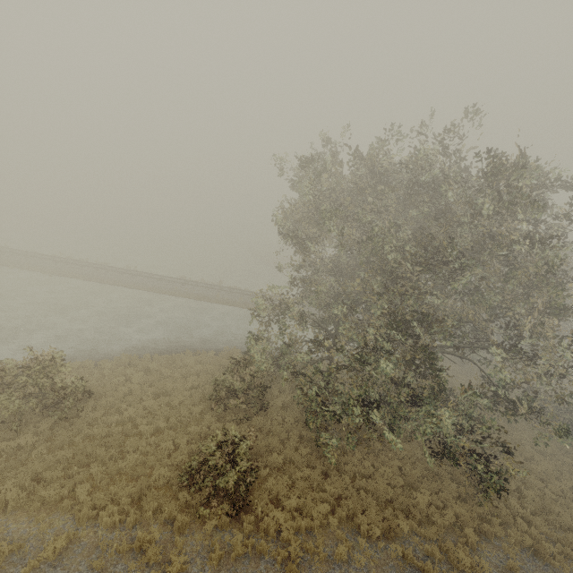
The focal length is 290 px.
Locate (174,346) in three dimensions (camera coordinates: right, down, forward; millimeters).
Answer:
(-8450, 4545, 21547)

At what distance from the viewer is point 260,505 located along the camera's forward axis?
1076 cm

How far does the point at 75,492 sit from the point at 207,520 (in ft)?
15.8

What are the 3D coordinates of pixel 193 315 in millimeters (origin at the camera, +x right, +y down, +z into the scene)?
(-9162, 2877, 28328)

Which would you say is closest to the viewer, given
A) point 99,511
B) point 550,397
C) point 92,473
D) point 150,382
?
point 99,511

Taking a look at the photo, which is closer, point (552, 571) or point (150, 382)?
point (552, 571)

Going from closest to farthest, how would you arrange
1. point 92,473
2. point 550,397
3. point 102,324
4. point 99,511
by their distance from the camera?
point 99,511 → point 92,473 → point 550,397 → point 102,324

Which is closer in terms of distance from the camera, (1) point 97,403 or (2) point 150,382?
(1) point 97,403

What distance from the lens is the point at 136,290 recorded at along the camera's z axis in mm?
31719

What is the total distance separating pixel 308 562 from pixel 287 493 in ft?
7.68

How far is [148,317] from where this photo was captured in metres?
25.8

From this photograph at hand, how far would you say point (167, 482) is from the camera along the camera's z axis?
1121cm

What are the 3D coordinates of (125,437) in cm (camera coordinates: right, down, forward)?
(-722, 678, 1287)

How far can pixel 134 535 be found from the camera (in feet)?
30.0

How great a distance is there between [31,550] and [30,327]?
16898 millimetres

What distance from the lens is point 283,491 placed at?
11.5 metres

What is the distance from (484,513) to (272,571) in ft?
32.5

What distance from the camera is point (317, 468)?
1292 cm

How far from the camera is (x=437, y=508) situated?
498 inches

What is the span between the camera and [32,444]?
37.0 feet

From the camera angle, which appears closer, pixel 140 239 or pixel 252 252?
pixel 140 239
